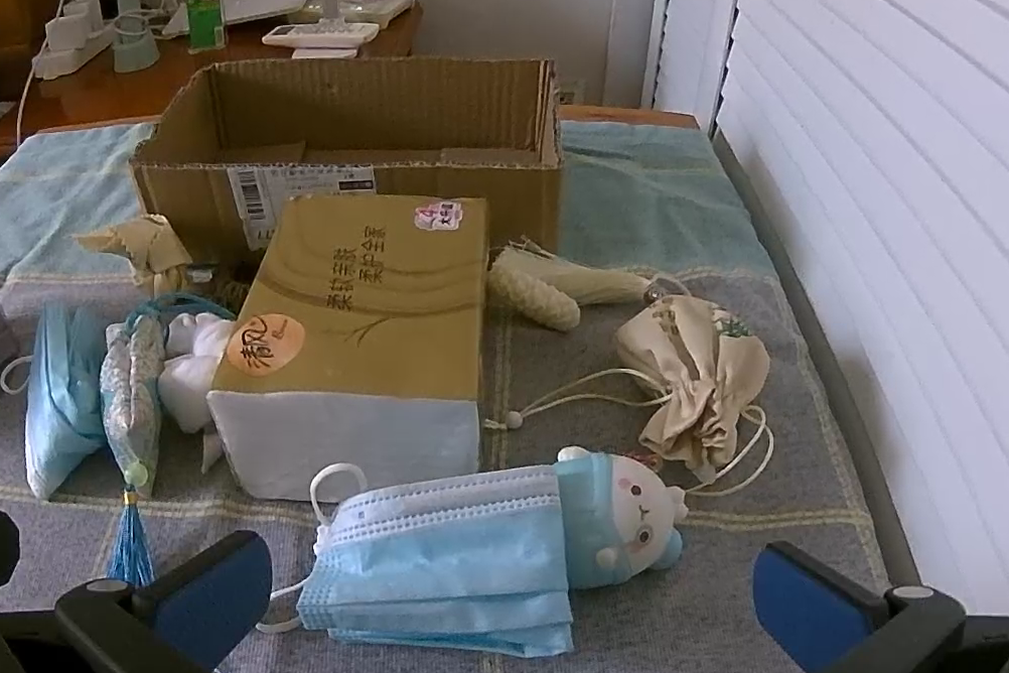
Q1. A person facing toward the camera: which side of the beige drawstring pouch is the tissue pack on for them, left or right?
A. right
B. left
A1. A.

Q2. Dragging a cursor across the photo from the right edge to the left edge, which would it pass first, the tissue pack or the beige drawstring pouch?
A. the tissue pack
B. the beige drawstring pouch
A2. B.

